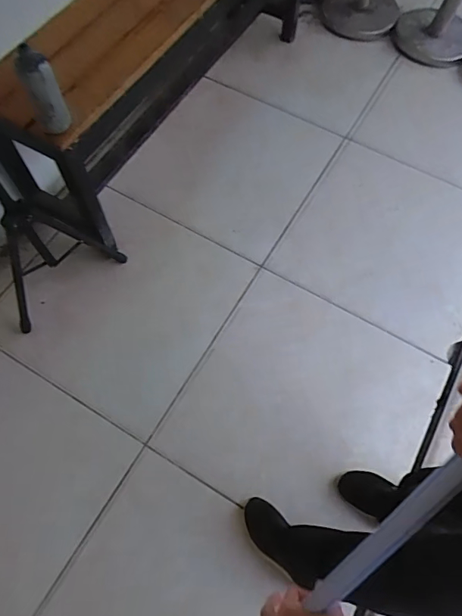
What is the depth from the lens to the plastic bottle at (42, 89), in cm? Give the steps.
Opposite edges: (21, 43), (63, 133)
Physical span parallel to the image plane ≈ 18.8 cm
Span in the image = √((63 − 21)² + (133 − 43)²) = 99 px
Focal length ≈ 440 px
Distance = focal length × physical span / span in the image = 440 × 18.8 / 99 = 83.6 cm
